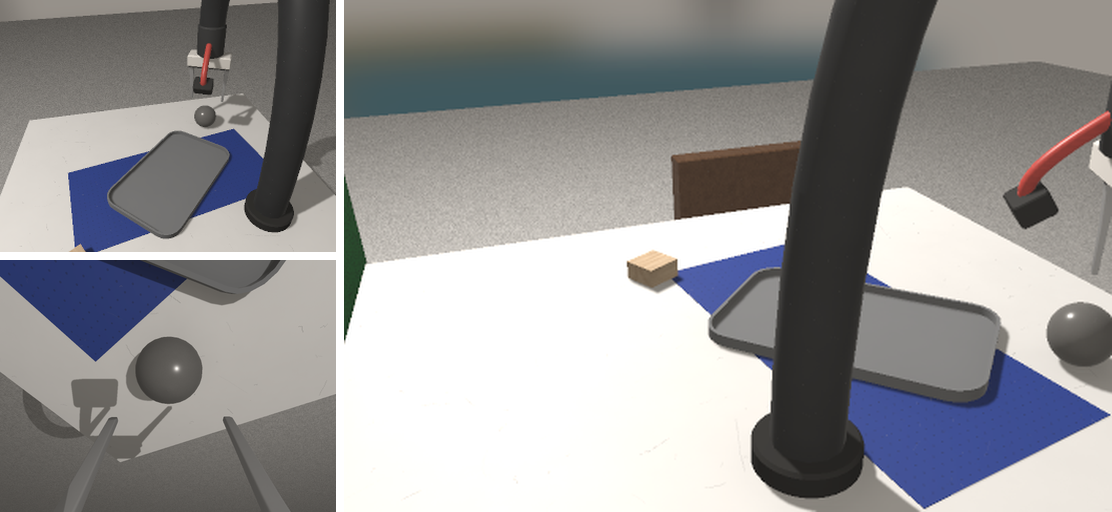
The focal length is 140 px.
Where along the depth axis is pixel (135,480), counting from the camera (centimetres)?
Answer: 169.2 centimetres
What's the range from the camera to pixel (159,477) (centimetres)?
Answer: 164.3 centimetres
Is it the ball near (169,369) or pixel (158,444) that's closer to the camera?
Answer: The ball near (169,369)
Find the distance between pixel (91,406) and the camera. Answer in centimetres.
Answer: 20.0 centimetres
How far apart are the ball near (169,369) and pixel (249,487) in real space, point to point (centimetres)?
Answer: 233.7 centimetres
